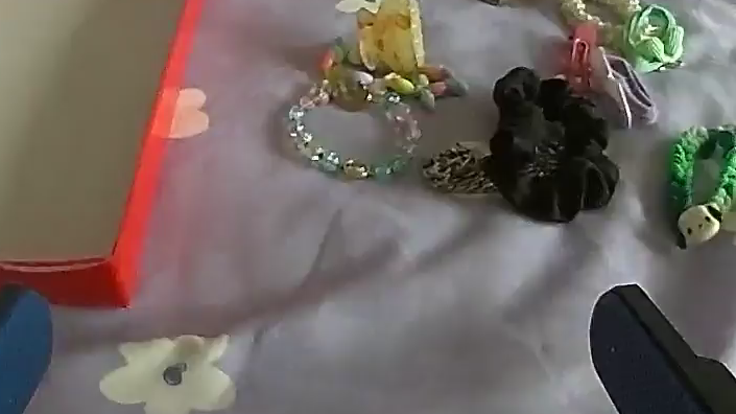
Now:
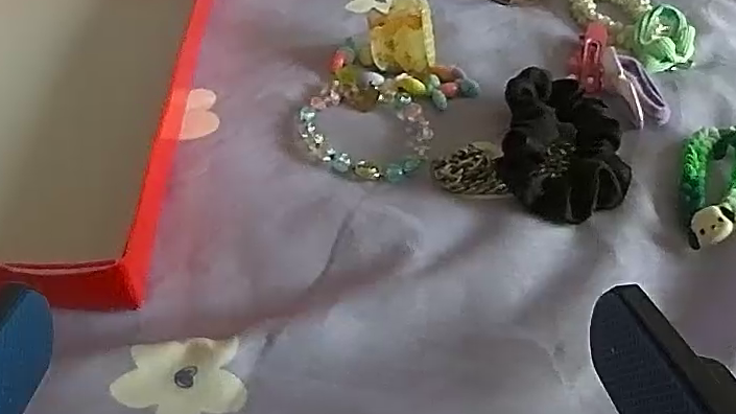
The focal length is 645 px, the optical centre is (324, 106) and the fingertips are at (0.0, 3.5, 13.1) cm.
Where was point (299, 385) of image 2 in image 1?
[290, 382]
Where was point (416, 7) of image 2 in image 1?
[405, 7]
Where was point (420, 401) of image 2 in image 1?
[409, 398]
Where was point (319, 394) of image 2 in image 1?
[310, 391]
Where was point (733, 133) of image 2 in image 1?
[721, 133]
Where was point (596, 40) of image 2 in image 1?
[585, 40]
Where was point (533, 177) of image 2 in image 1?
[520, 176]
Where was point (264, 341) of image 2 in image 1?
[253, 338]
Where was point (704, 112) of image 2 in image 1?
[693, 112]
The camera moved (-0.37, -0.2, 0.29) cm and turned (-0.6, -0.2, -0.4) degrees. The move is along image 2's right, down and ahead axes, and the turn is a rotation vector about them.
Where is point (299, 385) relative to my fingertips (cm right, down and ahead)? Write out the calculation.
Match in image 1: (290, 382)
Lens distortion: too large to triangulate
Estimated depth ≈ 18.6 cm
Right of the camera ≈ -0.8 cm
Down from the camera ≈ 8.6 cm
From the fingertips = (right, down, depth) - fingertips = (-0.8, 8.6, 18.6) - (0.0, 3.5, 13.1) = (-0.8, 5.1, 5.5) cm
Would the fingertips close on that exact spot? no
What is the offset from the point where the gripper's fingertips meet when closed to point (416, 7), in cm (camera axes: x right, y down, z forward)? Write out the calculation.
Match in image 1: (405, 7)
Lens distortion: small
Corrected for the turn = (405, 7) rotated by (0.6, 0.2, 0.4) degrees = (408, 1)
Parallax in x = 408 - 416 = -8 px, too small to triangulate
Estimated depth ≈ 31.4 cm
Right of the camera = (x - centre x) · depth / focal length = (416 - 324) · 31.4 / 645 = 4.5 cm
Down from the camera = (y - centre y) · depth / focal length = (7 - 106) · 31.4 / 645 = -4.8 cm
From the fingertips = (right, down, depth) - fingertips = (4.5, -4.8, 31.4) - (0.0, 3.5, 13.1) = (4.5, -8.3, 18.3) cm
Would the fingertips close on that exact spot? no
